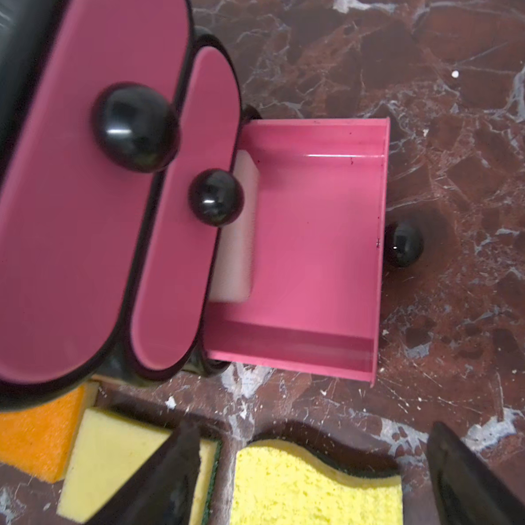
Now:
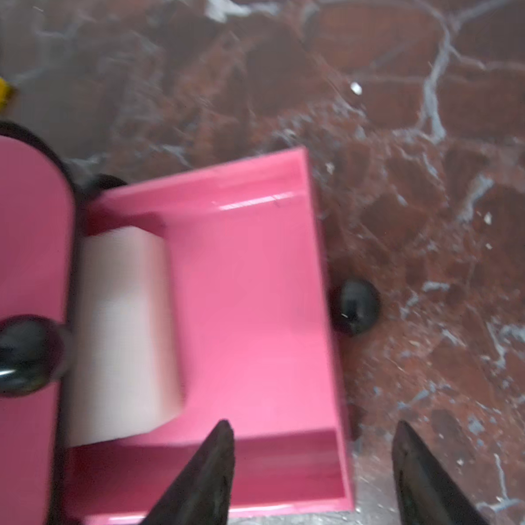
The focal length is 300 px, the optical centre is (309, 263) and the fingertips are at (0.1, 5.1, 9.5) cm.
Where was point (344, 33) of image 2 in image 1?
[449, 31]
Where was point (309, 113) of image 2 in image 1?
[413, 89]
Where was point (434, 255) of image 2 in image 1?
[508, 208]
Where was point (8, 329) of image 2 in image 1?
[215, 174]
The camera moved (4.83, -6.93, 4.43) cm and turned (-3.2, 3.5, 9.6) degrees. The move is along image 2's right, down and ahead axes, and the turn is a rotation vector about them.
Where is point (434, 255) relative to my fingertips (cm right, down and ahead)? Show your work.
In image 1: (508, 208)
Lens distortion: small
Corrected for the turn = (508, 208) rotated by (3.2, -3.5, -9.6) degrees = (472, 163)
Shift in y = 163 - 255 = -92 px
Pixels from centre = 163 - 263 = -100 px
Depth = (focal length * move down - pixels from centre * move ahead) / shift = (300 * (-6.93) - (-100) * 4.43) / (-92) = (-2079 - (-443)) / (-92) = -1636 / (-92) = 17.8 cm
Right of the camera = (x - centre x) * depth / focal length = (434 - 309) * 17.8 / 300 = 7.4 cm
Down from the camera = (y - centre y) * depth / focal length = (255 - 263) * 17.8 / 300 = -0.5 cm
Offset = (right, down, depth) - fingertips = (7.4, -0.5, 17.8) - (0.1, 5.1, 9.5) = (7.3, -5.6, 8.3) cm
Would closing now pinch that exact spot? no
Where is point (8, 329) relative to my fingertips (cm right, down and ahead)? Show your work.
In image 1: (215, 174)
Lens distortion: small
Corrected for the turn = (215, 174) rotated by (3.2, -3.5, -9.6) degrees = (177, 173)
Shift in x = 177 - 8 = 169 px
Pixels from centre = 177 - 309 = -132 px
Depth = (focal length * move right - pixels from centre * move ahead) / shift = (300 * 4.83 - (-132) * 4.43) / 169 = (1449 - (-584.76)) / 169 = 2033.76 / 169 = 12.0 cm
Right of the camera ~ -12.1 cm
Down from the camera ~ 2.5 cm
Offset = (right, down, depth) - fingertips = (-12.1, 2.5, 12.0) - (0.1, 5.1, 9.5) = (-12.2, -2.6, 2.5) cm
Would closing now pinch that exact spot? no
